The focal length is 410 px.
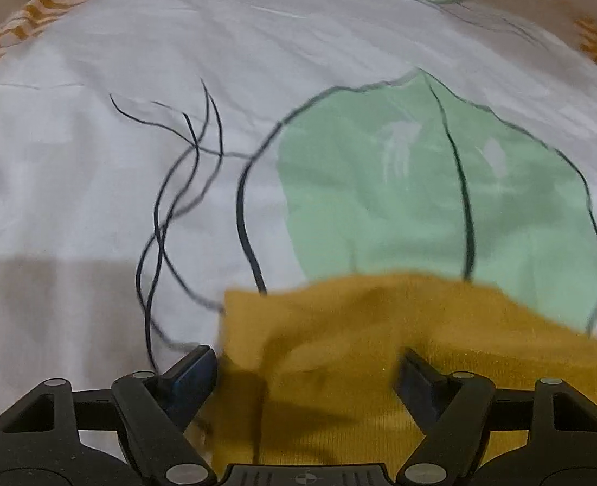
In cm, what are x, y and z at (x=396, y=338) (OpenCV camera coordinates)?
(3.9, 3.7, 15.4)

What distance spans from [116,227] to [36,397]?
10.5cm

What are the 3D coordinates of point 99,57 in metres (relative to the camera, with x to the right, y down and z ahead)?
(-0.153, -0.145, 0.261)

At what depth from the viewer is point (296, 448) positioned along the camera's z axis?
127 mm

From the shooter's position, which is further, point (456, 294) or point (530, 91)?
point (530, 91)

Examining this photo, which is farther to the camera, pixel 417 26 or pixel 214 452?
pixel 417 26

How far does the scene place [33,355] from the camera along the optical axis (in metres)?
0.13

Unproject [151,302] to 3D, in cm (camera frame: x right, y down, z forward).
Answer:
(-5.9, 2.3, 15.4)

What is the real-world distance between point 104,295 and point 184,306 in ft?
0.11

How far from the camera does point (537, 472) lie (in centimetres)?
5.3

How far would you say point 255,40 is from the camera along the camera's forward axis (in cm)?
30.5

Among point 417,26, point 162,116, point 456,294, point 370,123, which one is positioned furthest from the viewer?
point 417,26

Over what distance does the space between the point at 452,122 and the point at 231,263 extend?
0.19 m

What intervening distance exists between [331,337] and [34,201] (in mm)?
159

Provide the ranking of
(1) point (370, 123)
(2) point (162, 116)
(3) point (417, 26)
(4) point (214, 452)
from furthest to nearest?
(3) point (417, 26), (1) point (370, 123), (2) point (162, 116), (4) point (214, 452)

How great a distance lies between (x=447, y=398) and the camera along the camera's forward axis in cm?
10.0

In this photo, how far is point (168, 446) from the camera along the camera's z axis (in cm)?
6.7

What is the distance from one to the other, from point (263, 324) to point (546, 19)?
0.75 metres

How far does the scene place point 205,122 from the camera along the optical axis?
0.755ft

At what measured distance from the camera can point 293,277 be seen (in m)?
0.17

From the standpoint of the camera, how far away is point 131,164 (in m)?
0.20

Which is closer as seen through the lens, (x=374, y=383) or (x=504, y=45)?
(x=374, y=383)

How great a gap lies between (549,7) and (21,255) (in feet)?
2.88
